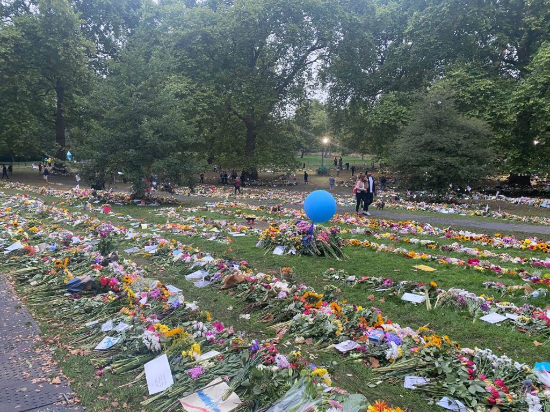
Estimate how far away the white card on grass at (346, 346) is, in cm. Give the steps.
Edge pixels: (336, 349), (357, 343)
Actual size ≈ 26.1 cm
Size in pixels = sqrt((357 - 336)^2 + (349 - 343)^2) = 22 px
Focal length ≈ 370 px
Distance from the camera = focal length * actual size / size in pixels = 370 * 26.1 / 22 = 439.0 cm
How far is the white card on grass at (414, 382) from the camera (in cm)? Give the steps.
Edge pixels: (404, 379), (428, 382)
Actual size ≈ 23.8 cm
Size in pixels = sqrt((428 - 404)^2 + (382 - 379)^2) = 24 px
Distance from the camera = focal length * actual size / size in pixels = 370 * 23.8 / 24 = 366.9 cm
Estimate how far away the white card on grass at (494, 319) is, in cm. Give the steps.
Edge pixels: (479, 318), (506, 317)
Actual size ≈ 36.8 cm
Size in pixels = sqrt((506 - 479)^2 + (318 - 317)^2) = 27 px
Distance from the camera = focal length * actual size / size in pixels = 370 * 36.8 / 27 = 504.3 cm
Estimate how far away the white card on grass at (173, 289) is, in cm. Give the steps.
Edge pixels: (166, 285), (181, 292)
Actual size ≈ 27.1 cm
Size in pixels = sqrt((181 - 166)^2 + (292 - 285)^2) = 17 px
Distance from the camera = focal length * actual size / size in pixels = 370 * 27.1 / 17 = 589.8 cm
